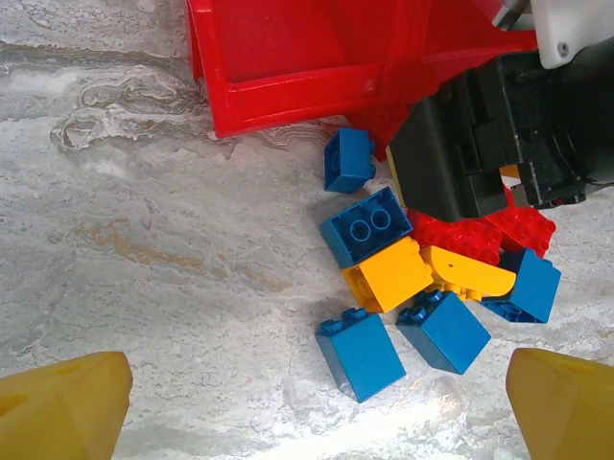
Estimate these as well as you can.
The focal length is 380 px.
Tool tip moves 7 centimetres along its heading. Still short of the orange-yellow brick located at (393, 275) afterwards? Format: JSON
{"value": true}
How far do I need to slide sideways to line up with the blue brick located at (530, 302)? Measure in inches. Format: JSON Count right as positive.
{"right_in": 5.4}
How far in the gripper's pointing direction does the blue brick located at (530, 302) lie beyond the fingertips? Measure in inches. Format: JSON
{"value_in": 5.1}
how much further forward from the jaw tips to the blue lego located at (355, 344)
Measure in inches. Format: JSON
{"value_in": 3.5}
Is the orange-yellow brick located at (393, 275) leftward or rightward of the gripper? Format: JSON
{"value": "right"}
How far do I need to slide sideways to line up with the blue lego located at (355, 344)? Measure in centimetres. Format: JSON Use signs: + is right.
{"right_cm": 2.2}
